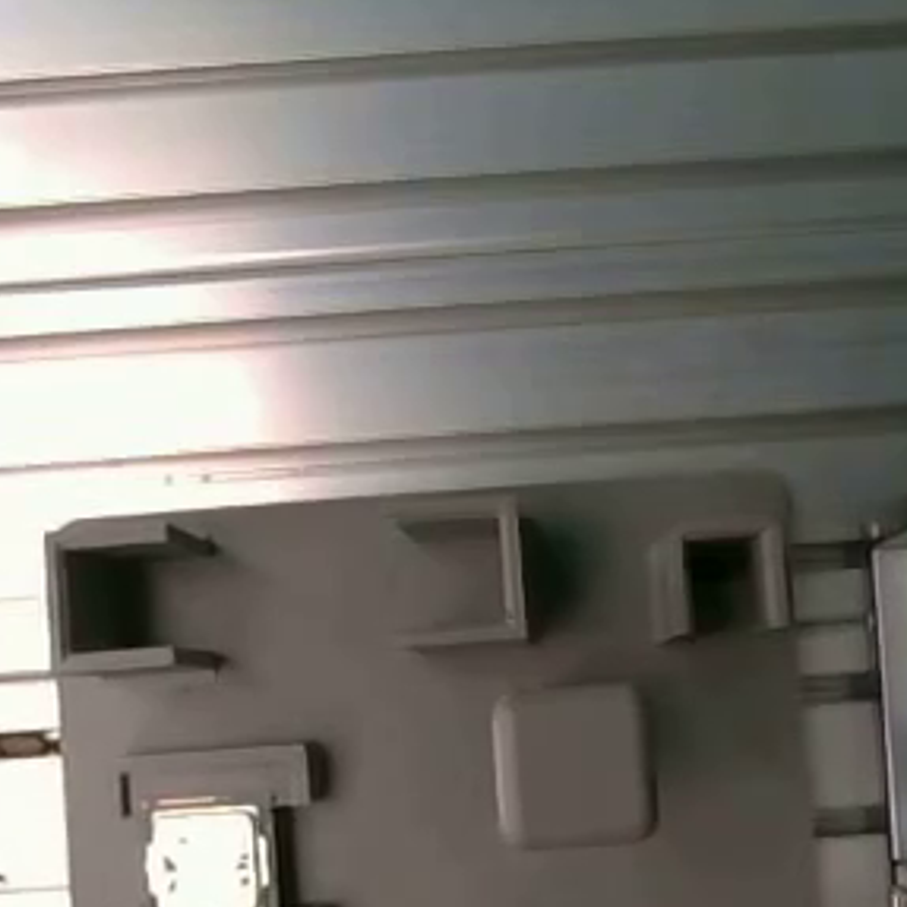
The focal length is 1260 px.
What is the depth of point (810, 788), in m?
0.37
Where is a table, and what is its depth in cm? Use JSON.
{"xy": [516, 181], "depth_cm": 37.9}
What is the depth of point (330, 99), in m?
0.38
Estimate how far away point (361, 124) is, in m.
0.38
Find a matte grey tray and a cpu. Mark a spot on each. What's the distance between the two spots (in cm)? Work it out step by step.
Matte grey tray: pixel (361, 684), depth ≈ 36.5 cm
Cpu: pixel (206, 864), depth ≈ 35.1 cm
Difference in the image plane ≈ 6.5 cm
Depth difference = 36.5 − 35.1 = 1.4 cm
Distance = √(difference in the image plane² + depth difference²) = √(6.5² + 1.4²) = 6.6 cm
